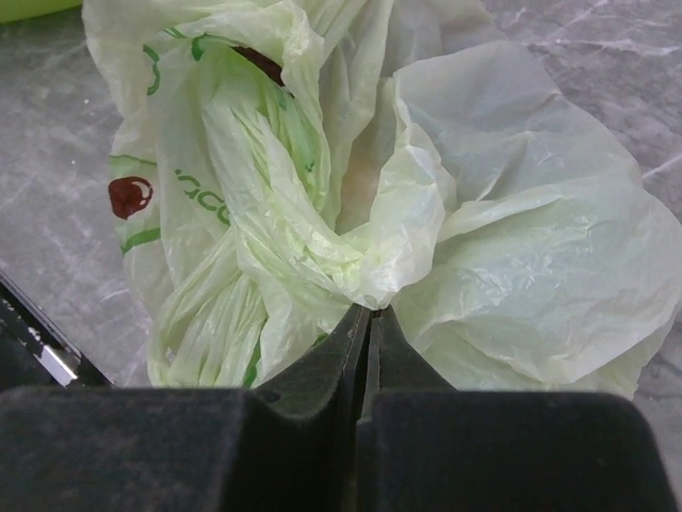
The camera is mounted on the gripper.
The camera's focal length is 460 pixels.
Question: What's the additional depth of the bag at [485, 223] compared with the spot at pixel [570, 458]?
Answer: About 11.7 cm.

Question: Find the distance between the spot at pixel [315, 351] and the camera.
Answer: About 10.2 cm.

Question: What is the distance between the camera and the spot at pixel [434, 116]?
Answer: About 16.3 cm.

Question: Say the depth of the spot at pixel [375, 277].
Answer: About 12.5 cm.

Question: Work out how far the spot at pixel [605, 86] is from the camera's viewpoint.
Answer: About 25.6 cm.

